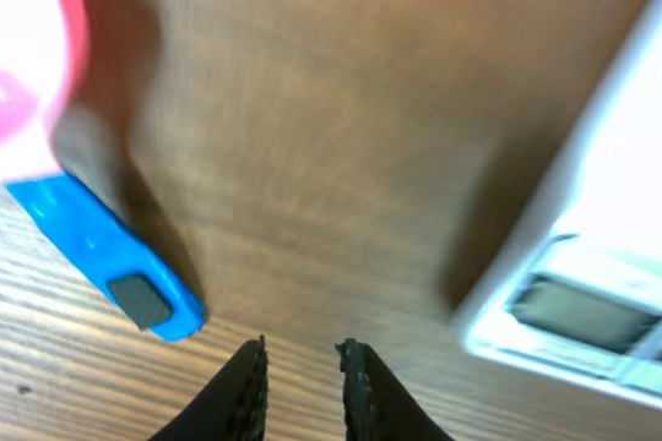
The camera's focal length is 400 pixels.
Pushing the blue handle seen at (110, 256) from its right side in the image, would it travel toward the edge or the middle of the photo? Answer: The edge.
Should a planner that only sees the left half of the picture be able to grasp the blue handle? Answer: Yes.
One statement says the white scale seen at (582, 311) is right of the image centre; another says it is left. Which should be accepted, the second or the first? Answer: The first.
